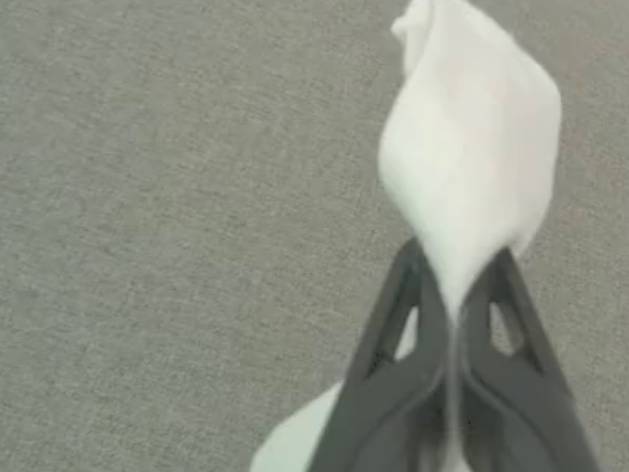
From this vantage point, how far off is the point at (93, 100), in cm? It's about 36 centimetres away.
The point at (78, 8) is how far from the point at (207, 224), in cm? It's about 13 centimetres.
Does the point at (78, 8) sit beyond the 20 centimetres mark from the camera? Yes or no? yes
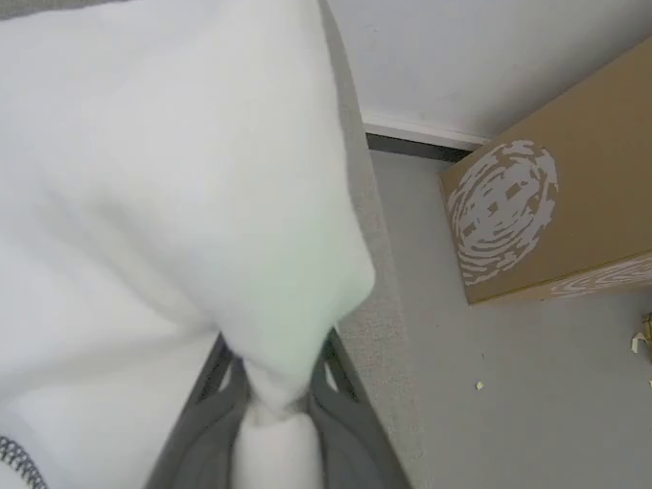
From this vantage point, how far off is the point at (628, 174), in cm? It's about 61 centimetres away.
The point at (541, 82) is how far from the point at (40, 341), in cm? It's about 81 centimetres.
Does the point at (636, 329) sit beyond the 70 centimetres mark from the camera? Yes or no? yes
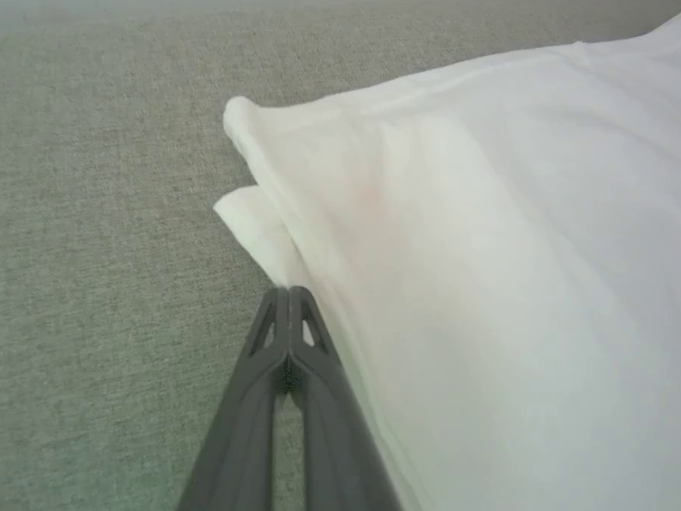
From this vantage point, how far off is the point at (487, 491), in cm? It's about 12 centimetres away.
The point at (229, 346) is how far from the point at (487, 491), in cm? It's about 9 centimetres.
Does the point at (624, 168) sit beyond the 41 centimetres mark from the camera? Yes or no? no
